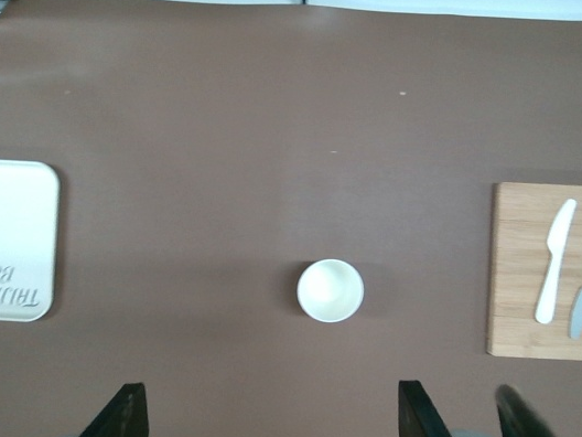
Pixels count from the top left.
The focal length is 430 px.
Prompt: How far is the surface at (126,334) to the surface at (417,211) (inches)? Format: JSON
Response: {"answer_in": 17.3}

Prompt: Between the surface at (275,77) and the surface at (273,427), how far is it (inches)? Format: JSON
Response: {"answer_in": 19.1}

Prompt: Find the distance between the surface at (73,160) and the surface at (140,44). I need it in inches. Format: JSON
Response: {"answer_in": 7.4}

Prompt: How far away does the surface at (126,334) sit from the point where this was shot (inches)? Format: JSON
Response: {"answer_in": 23.3}

Prompt: distance camera the surface at (140,44)
I need it in inches. Format: JSON
Response: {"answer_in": 23.9}

Prompt: Compute the depth of the surface at (417,211) in camera coordinates. I need it in inches. Format: JSON
Response: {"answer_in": 23.1}

